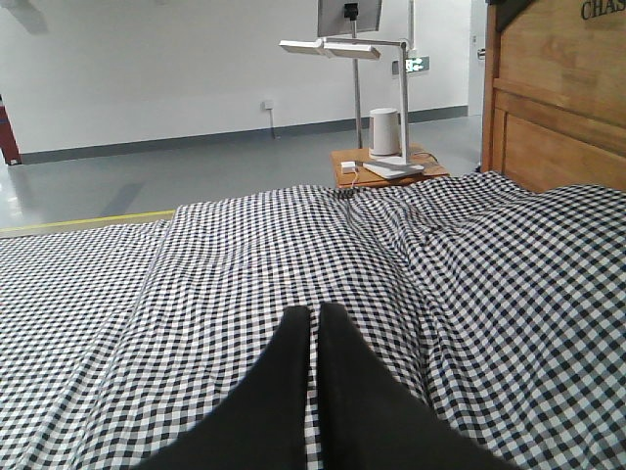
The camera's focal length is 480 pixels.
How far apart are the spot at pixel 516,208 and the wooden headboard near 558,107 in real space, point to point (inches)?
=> 13.6 in
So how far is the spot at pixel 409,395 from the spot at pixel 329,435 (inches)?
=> 0.8 in
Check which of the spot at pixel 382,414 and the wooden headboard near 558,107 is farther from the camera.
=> the wooden headboard near 558,107
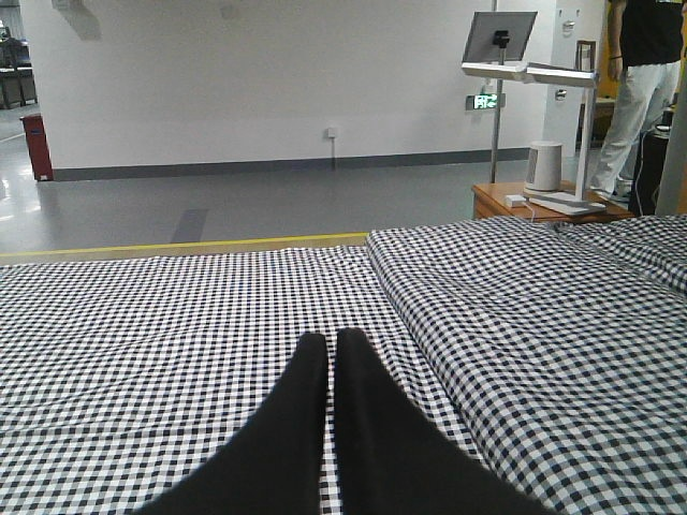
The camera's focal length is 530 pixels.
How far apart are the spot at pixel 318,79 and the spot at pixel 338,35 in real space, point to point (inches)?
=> 14.7 in
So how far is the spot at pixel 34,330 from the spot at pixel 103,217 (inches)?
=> 99.6 in
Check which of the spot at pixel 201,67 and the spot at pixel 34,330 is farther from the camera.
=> the spot at pixel 201,67
